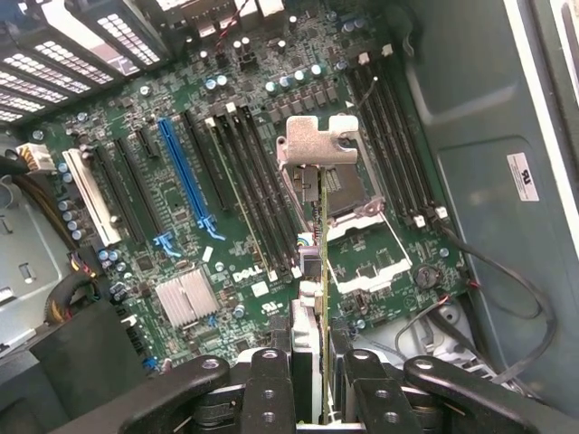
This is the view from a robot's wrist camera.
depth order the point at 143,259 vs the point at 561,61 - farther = point at 143,259
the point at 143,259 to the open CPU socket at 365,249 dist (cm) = 20
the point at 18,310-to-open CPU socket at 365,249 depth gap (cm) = 8
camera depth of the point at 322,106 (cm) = 31
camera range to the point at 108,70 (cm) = 27
